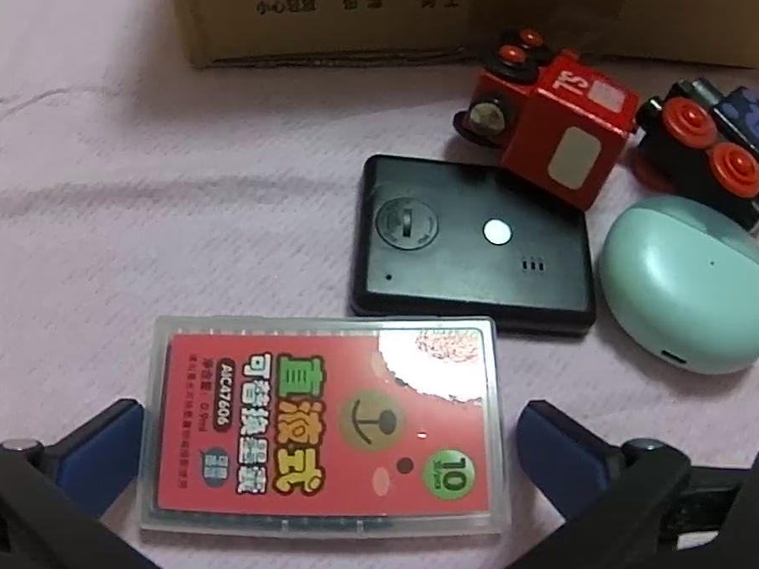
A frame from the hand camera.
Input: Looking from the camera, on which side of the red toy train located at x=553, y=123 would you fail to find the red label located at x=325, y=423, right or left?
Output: right
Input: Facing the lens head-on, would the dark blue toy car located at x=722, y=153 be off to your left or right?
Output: left
